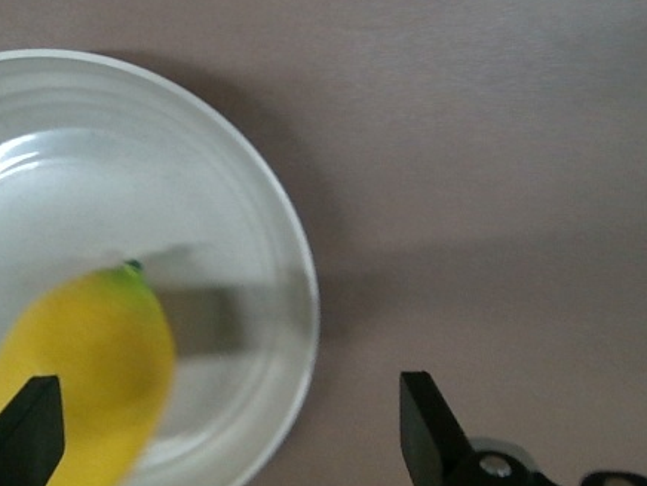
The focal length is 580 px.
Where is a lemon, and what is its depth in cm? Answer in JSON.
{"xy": [97, 332], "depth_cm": 19.9}
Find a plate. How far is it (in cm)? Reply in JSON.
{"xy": [21, 170], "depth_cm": 23.0}
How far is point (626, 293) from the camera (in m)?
0.237
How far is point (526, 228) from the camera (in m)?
0.234
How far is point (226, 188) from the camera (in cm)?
22.6
